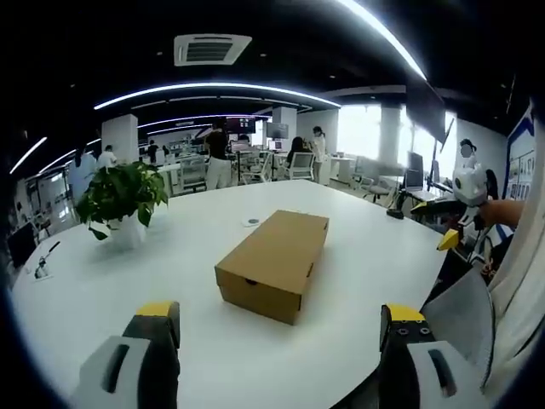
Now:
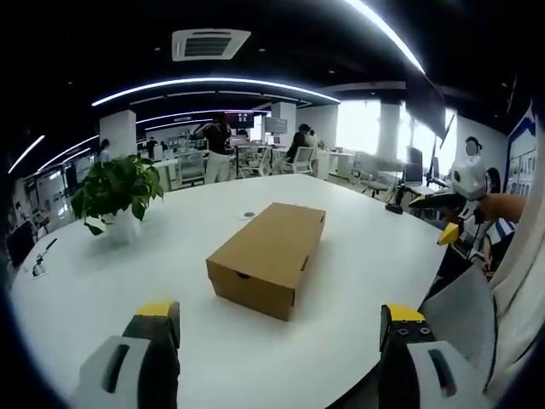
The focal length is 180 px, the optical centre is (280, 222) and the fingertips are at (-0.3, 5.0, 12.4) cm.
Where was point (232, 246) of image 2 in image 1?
[239, 254]
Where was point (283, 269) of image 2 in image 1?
[290, 276]
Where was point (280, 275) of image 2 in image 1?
[287, 281]
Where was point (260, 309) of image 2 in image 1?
[266, 314]
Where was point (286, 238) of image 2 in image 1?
[291, 245]
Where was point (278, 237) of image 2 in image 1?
[283, 244]
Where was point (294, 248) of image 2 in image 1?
[299, 255]
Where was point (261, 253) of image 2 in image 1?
[267, 260]
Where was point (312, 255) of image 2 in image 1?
[316, 261]
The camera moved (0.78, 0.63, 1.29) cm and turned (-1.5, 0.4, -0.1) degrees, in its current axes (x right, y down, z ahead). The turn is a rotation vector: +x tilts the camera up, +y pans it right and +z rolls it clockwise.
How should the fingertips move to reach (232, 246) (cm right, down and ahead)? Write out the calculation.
Same point in image 1: (239, 254)
Lens distortion: small
Without the rotation = (239, 254) rotated by (1.5, -0.4, 0.1) degrees = (238, 249)
Parallax in x = 238 − 232 = 6 px, too small to triangulate
Depth ≈ 31.9 cm
Right of the camera ≈ -8.8 cm
Down from the camera ≈ 4.4 cm
Offset = (right, down, depth) − fingertips = (-8.8, 4.4, 31.9) − (-0.3, 5.0, 12.4) = (-8.5, -0.6, 19.5) cm
If I closed now, would that point be between the fingertips? no
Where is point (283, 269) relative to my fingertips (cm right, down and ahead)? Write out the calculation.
Same point in image 1: (290, 276)
Lens distortion: small
Without the rotation = (290, 276) rotated by (1.5, -0.4, 0.1) degrees = (289, 271)
Parallax in x = 289 − 283 = 6 px, too small to triangulate
Depth ≈ 27.1 cm
Right of the camera ≈ 0.5 cm
Down from the camera ≈ 7.3 cm
Offset = (right, down, depth) − fingertips = (0.5, 7.3, 27.1) − (-0.3, 5.0, 12.4) = (0.8, 2.3, 14.7) cm
If I closed now, would that point be between the fingertips? no
